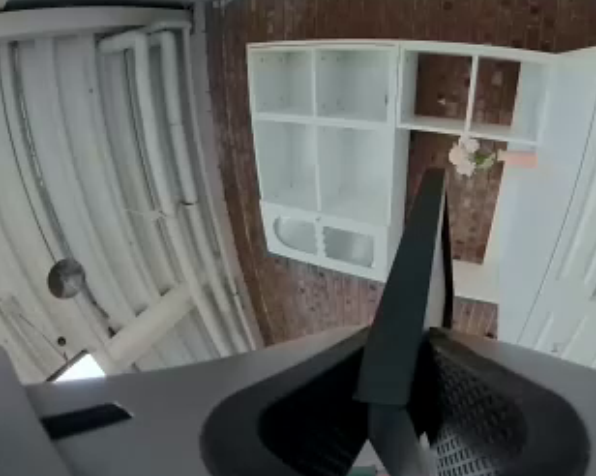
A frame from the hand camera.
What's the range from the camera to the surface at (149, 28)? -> 1379mm.
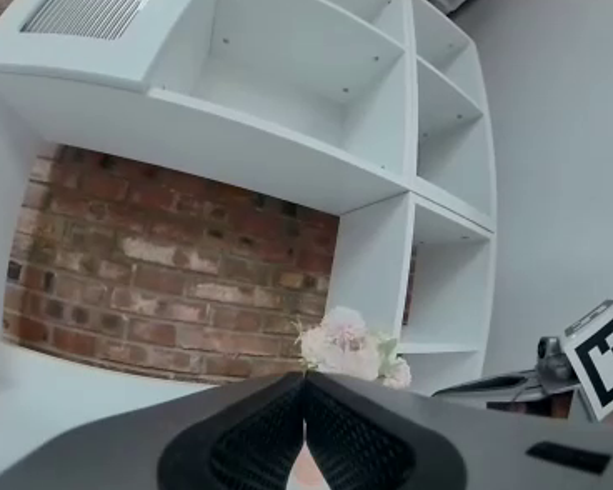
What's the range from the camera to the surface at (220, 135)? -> 323mm.
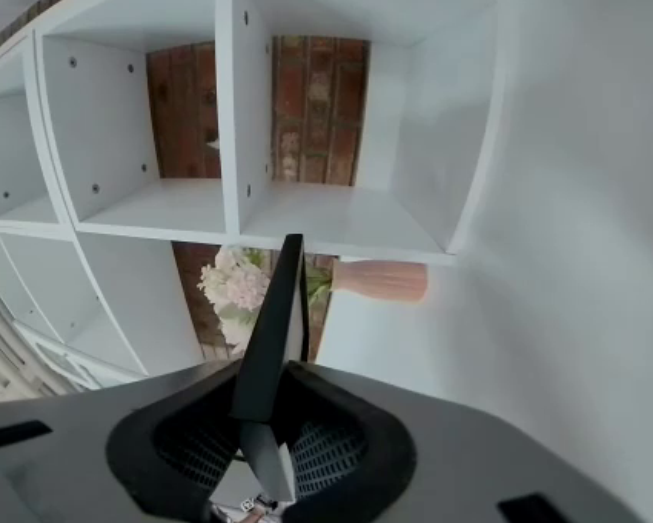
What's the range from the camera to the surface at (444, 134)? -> 274mm.
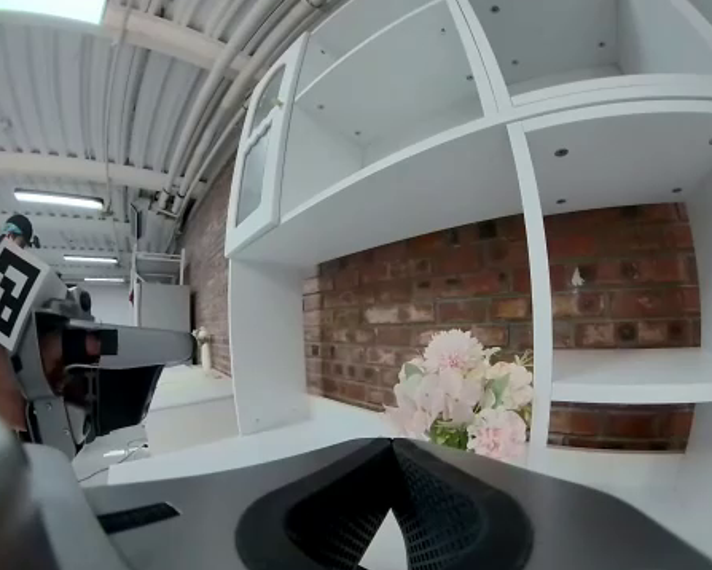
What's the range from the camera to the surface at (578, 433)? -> 293mm.
